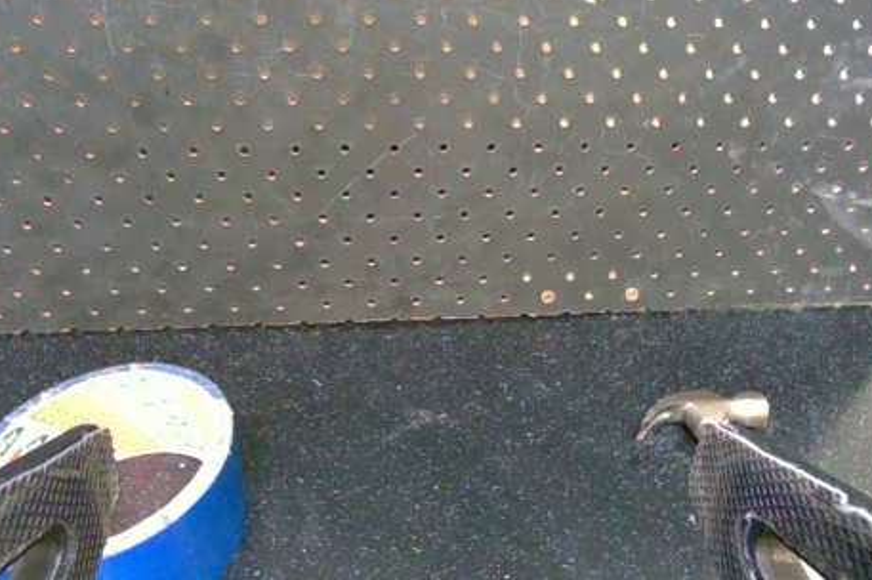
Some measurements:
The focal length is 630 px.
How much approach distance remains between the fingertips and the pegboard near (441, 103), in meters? 0.257 meters
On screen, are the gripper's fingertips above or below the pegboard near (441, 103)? below
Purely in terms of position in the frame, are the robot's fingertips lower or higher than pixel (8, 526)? higher
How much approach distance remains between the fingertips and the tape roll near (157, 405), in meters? 0.127 meters
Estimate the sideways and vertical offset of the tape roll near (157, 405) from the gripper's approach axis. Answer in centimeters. left: 11.0 centimeters, down: 11.4 centimeters
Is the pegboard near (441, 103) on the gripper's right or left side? right
